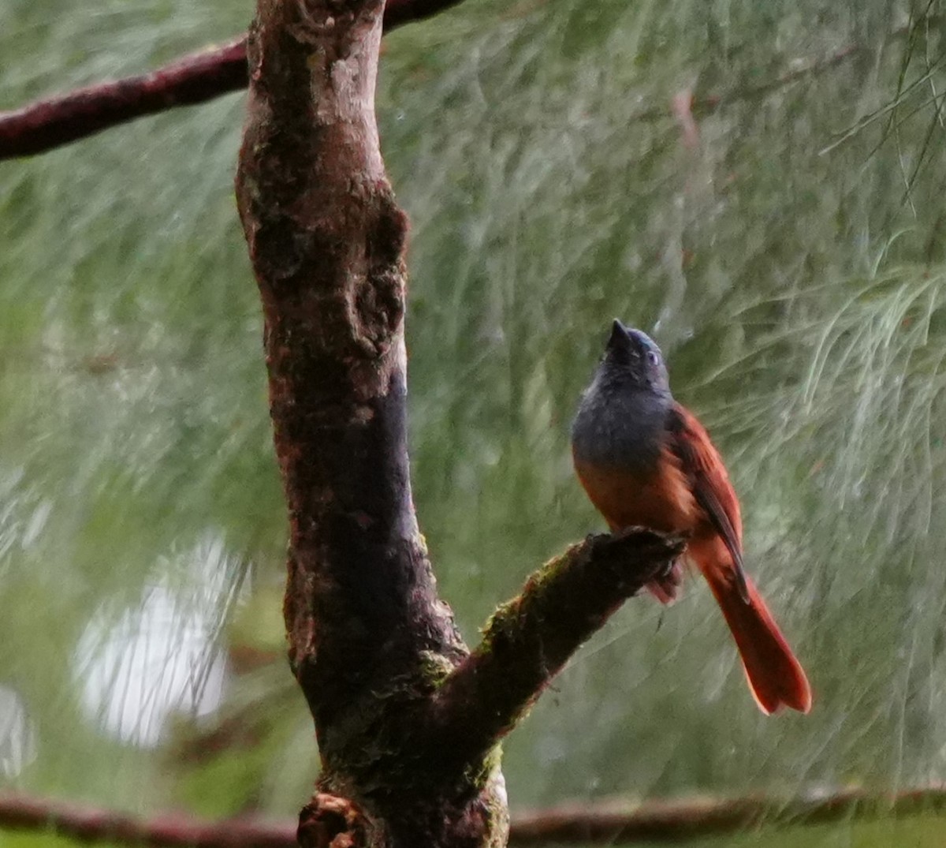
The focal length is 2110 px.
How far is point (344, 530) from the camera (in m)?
0.712
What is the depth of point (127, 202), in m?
0.931
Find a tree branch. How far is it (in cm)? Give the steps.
Position in the image: (540, 637)
Endpoints: (434, 743), (646, 531)
Size in the image = √((646 - 434)² + (743 - 531)²) = 300 px
Real size ≈ 9.5 cm
Depth = focal length · real size / size in the image = 2110 · 9.5 / 300 = 66.8 cm
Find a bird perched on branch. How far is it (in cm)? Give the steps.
Position in the image: (676, 498)
Endpoints: (602, 356), (804, 711)
Size in the image = √((804 - 602)² + (711 - 356)²) = 408 px
Real size ≈ 16.9 cm
Depth = focal length · real size / size in the image = 2110 · 16.9 / 408 = 87.4 cm
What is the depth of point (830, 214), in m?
0.846
